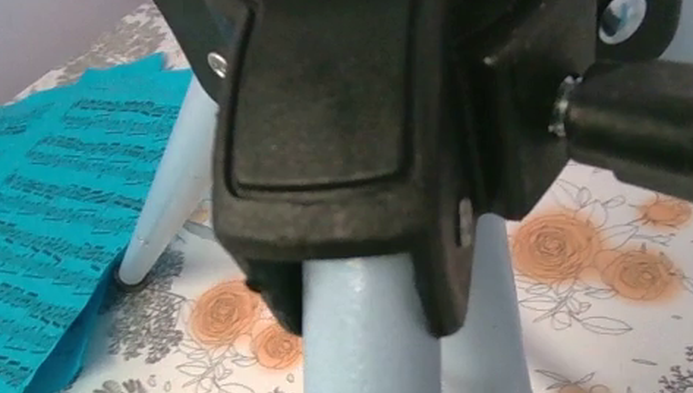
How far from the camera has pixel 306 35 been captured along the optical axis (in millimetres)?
68

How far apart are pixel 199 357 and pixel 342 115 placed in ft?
0.928

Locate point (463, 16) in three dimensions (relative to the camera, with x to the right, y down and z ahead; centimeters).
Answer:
(1.3, -1.9, 6.8)

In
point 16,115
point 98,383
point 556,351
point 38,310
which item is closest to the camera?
point 556,351

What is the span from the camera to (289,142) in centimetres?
6.3

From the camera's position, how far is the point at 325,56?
6.6 centimetres

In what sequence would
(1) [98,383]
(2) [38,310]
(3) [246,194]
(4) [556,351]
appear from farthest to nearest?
1. (2) [38,310]
2. (1) [98,383]
3. (4) [556,351]
4. (3) [246,194]

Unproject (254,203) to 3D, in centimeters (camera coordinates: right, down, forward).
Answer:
(-0.9, 0.1, 6.2)

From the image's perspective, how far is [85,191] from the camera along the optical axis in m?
0.433

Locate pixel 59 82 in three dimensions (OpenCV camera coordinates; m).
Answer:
(-0.248, -0.098, 0.554)

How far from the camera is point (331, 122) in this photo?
0.062m

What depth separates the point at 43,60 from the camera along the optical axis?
621 mm

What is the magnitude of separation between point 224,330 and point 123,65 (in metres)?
0.303

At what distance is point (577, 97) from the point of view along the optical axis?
71mm

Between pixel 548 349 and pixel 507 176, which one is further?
pixel 548 349

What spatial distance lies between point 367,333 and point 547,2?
0.042m

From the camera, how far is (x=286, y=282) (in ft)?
0.219

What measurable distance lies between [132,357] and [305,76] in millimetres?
304

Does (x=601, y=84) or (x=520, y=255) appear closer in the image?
(x=601, y=84)

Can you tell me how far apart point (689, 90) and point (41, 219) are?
438 millimetres

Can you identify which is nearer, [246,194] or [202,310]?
[246,194]

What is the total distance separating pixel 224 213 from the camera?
6.3 centimetres

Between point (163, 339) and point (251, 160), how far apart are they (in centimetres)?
29.6
